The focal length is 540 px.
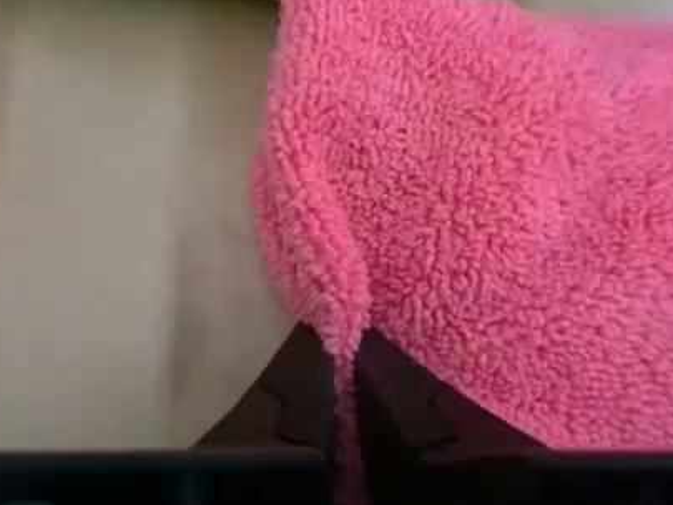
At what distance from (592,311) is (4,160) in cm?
12.7

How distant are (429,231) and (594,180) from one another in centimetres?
4.2

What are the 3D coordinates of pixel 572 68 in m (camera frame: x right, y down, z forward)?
(0.054, -0.042, 0.128)

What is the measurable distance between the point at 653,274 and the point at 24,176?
135 mm

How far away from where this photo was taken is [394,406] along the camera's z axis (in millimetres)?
71

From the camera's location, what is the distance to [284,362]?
8.2cm

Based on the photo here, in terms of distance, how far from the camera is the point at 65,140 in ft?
0.375

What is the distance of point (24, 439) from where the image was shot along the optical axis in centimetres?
9.6

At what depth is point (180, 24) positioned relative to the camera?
0.417 ft

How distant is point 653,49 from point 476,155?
5.8 centimetres

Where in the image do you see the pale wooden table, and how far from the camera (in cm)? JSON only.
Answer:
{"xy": [12, 241], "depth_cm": 10.6}

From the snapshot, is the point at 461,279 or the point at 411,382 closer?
the point at 411,382

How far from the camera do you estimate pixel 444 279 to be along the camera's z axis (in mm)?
108

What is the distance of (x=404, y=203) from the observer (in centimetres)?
11.2

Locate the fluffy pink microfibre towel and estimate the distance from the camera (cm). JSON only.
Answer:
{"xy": [560, 226], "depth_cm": 11.7}

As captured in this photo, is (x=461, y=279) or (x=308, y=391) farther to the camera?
(x=461, y=279)

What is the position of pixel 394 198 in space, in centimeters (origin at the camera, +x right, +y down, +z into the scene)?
(1.2, -1.1, 11.1)

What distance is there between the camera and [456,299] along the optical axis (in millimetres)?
108
